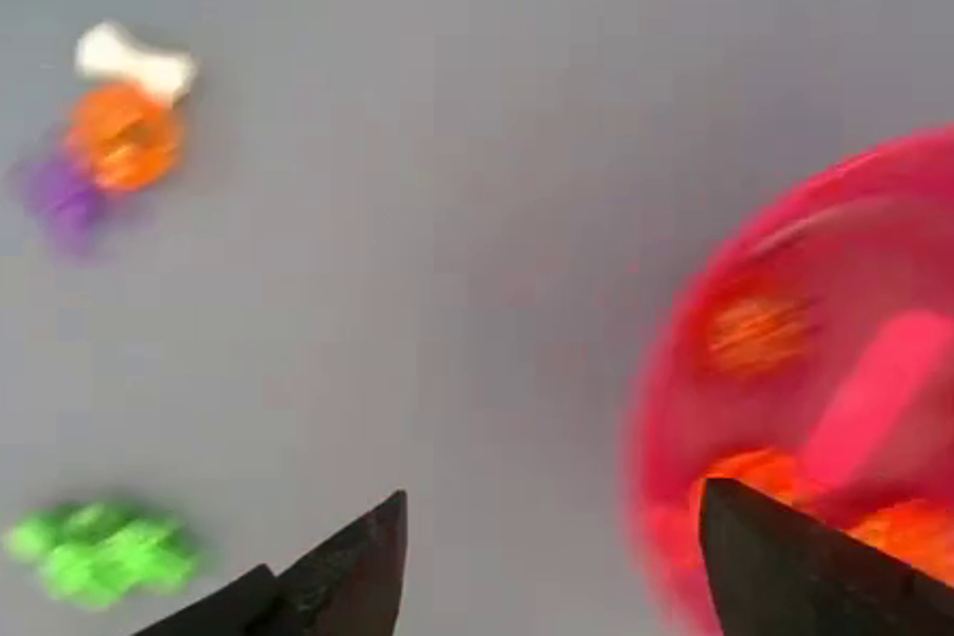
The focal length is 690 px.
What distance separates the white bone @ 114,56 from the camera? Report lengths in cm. 16.5
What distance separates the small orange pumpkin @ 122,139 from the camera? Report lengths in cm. 16.7
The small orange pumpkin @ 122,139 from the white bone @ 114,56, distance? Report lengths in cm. 2.0
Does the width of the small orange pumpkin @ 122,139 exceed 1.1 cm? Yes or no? Yes.
